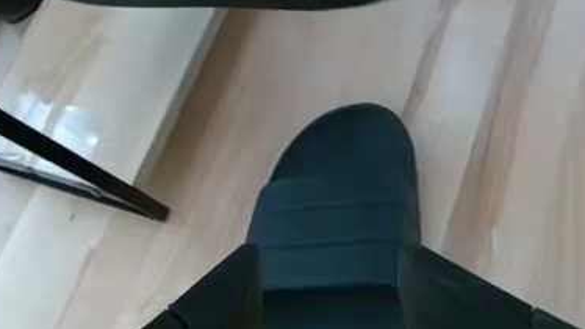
Find how much deeper the spot at (452, 102) is than the spot at (265, 215) in this image. Use inches. A rough figure will do. Number only. Answer: 2
The spot at (387, 256) or the spot at (495, 127), farther from camera? Answer: spot at (495, 127)
Please report the distance between the lens and the spot at (366, 19). Use inches. A rough figure will do. Number only. Answer: 14
What depth would a depth sensor at the camera report for the spot at (351, 33)? Use inches. A rough figure will do. Number only. Answer: 14
Depth reading at the spot at (371, 159)? Use inches. A rough figure will do. Number only. Answer: 11
